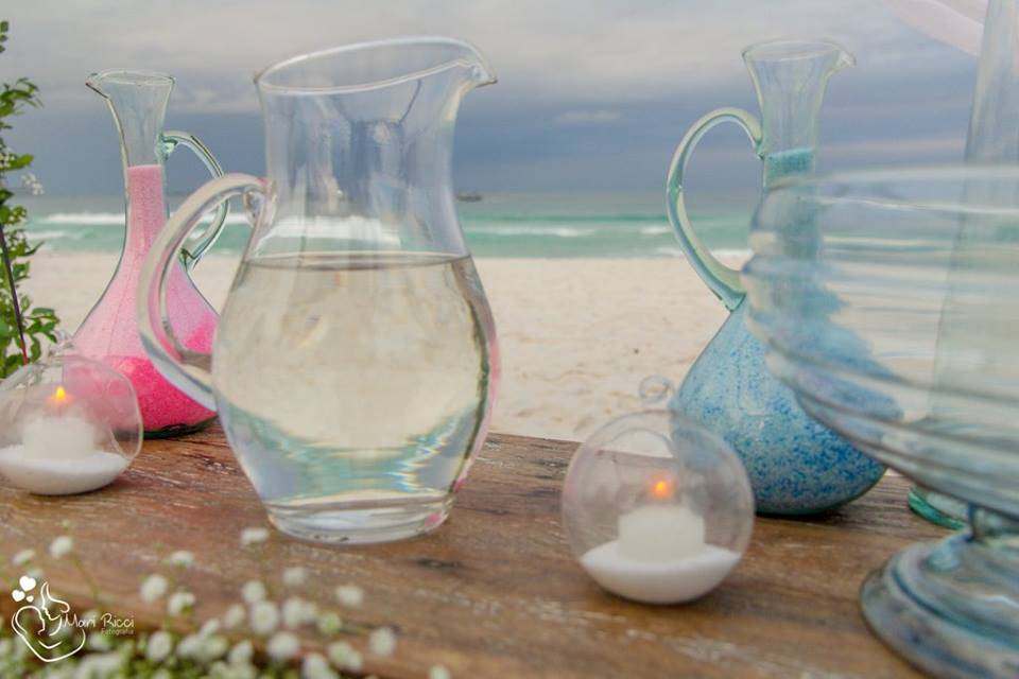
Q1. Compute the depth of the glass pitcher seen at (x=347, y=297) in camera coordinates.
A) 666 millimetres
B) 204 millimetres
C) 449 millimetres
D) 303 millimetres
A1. A)

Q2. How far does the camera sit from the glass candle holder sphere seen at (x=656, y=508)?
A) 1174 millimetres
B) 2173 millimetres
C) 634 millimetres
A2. C)

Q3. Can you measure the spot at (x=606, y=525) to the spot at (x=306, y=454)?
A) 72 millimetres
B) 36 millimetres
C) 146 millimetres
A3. C)

